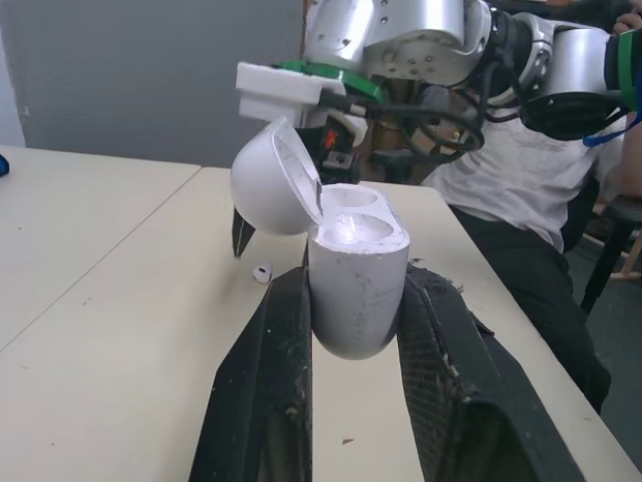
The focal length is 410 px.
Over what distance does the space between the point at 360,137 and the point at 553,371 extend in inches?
8.40

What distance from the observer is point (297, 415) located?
0.189 ft

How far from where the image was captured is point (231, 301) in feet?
1.014

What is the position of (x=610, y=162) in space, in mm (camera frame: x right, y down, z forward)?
(672, -181, 937)

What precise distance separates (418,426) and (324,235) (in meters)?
0.040

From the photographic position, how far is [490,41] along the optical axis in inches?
10.92

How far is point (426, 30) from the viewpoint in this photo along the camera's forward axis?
0.252 m

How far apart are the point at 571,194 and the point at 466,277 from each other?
0.758 meters

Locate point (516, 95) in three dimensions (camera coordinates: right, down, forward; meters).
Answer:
(0.141, -0.105, 0.294)

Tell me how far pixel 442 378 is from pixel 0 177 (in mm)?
620

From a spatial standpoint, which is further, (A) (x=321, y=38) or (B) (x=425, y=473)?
(A) (x=321, y=38)

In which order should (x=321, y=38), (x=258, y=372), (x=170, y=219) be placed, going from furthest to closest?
(x=170, y=219)
(x=321, y=38)
(x=258, y=372)

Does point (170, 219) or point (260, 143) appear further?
point (170, 219)

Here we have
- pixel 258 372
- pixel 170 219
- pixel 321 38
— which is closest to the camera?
pixel 258 372

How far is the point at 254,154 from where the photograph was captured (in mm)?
83

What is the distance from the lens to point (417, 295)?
7.7 centimetres

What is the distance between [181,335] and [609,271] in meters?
0.981

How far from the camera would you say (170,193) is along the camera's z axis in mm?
498

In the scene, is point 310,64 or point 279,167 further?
point 310,64

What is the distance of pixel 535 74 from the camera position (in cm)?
28.7

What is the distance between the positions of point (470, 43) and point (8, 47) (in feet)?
2.480

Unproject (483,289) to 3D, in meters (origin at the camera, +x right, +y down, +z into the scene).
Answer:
(0.153, 0.046, 0.382)

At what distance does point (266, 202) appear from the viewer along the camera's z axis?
85 mm
